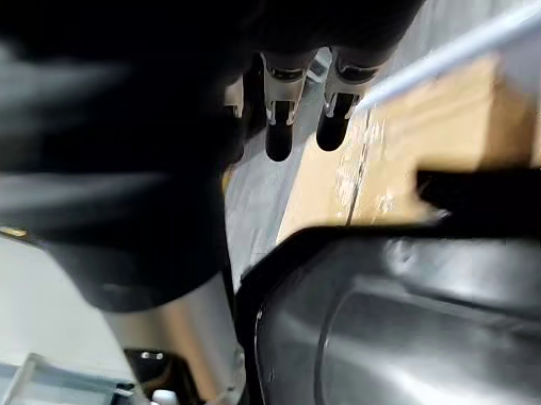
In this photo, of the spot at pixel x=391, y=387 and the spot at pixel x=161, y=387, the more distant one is the spot at pixel x=391, y=387.
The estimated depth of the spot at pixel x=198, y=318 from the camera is 7 centimetres.
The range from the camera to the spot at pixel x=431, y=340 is 14 centimetres.
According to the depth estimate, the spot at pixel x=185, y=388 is 7 centimetres from the camera.
